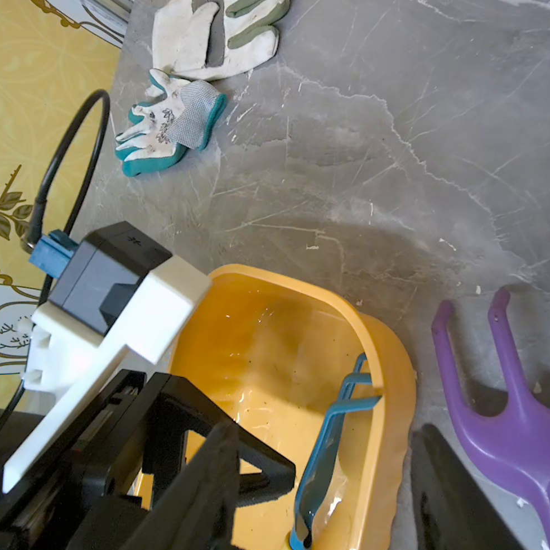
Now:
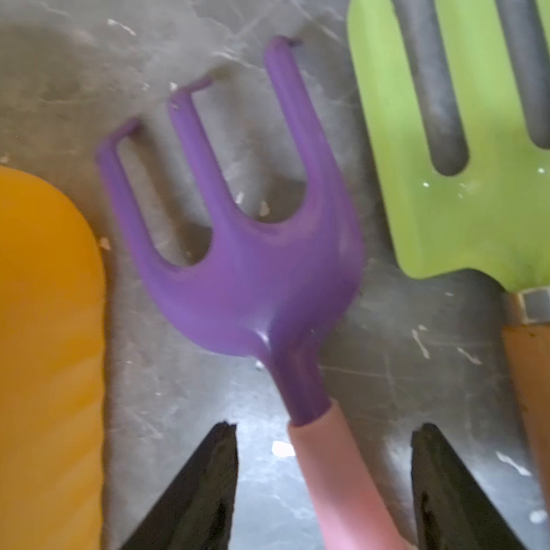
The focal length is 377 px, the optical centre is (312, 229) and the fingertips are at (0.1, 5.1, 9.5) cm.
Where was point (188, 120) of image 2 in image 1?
[503, 329]
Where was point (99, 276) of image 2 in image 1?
[413, 398]
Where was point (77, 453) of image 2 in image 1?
[389, 513]
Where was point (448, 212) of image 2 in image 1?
out of view
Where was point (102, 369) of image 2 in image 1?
[404, 459]
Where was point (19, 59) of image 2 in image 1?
[379, 249]
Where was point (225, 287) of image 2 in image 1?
[515, 442]
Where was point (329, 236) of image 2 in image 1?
out of view
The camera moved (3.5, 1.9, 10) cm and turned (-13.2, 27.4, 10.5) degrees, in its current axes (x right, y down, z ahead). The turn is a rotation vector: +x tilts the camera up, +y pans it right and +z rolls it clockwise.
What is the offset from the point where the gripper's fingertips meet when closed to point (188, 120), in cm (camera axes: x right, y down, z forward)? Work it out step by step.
Same point in image 1: (503, 329)
Lens distortion: small
With the camera's turn undone = (503, 329) rotated by (13.2, -27.4, -10.5) degrees = (312, 217)
Shift in x = 312 - 188 = 124 px
Pixels from centre = 312 - 312 = 0 px
Depth = (focal length × move right - pixels from centre × move ahead) / shift = (377 × 3.5 - 0 × 10) / 124 = (1319.5 - 0) / 124 = 1319.5 / 124 = 10.6 cm
Right of the camera ≈ -3.5 cm
Down from the camera ≈ -2.9 cm
Offset = (right, down, depth) - fingertips = (-3.5, -2.9, 10.6) - (0.1, 5.1, 9.5) = (-3.6, -8.0, 1.1) cm
Between the fingers? no
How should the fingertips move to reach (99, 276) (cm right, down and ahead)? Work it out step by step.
Same point in image 1: (413, 398)
Lens distortion: small
With the camera's turn undone = (413, 398) rotated by (13.2, -27.4, -10.5) degrees = (248, 295)
Shift in x = 248 - 99 = 149 px
Pixels from centre = 248 - 312 = -64 px
Depth = (focal length × move right - pixels from centre × move ahead) / shift = (377 × 3.5 - (-64) × 10) / 149 = (1319.5 - (-640)) / 149 = 1959.5 / 149 = 13.2 cm
Right of the camera = (x - centre x) × depth / focal length = (99 - 312) × 13.2 / 377 = -7.5 cm
Down from the camera = (y - centre y) × depth / focal length = (276 - 229) × 13.2 / 377 = 1.6 cm
Offset = (right, down, depth) - fingertips = (-7.5, 1.6, 13.2) - (0.1, 5.1, 9.5) = (-7.6, -3.5, 3.7) cm
Between the fingers? no
